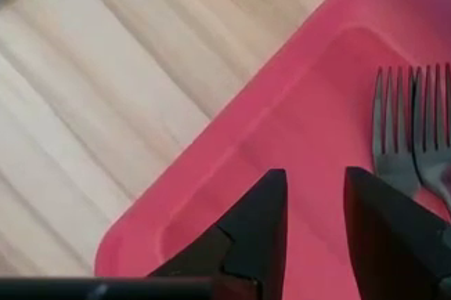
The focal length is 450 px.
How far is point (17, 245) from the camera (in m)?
0.210
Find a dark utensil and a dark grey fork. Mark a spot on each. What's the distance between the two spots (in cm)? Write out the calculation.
Dark utensil: pixel (393, 155), depth: about 23.3 cm
Dark grey fork: pixel (436, 145), depth: about 23.4 cm
Difference in the image plane: about 2.3 cm
Depth difference = 23.4 - 23.3 = 0.1 cm
Distance = sqrt(difference in the image plane^2 + depth difference^2) = sqrt(2.3^2 + 0.1^2) = 2.3 cm
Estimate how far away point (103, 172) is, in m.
0.221
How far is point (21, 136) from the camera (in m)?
0.221
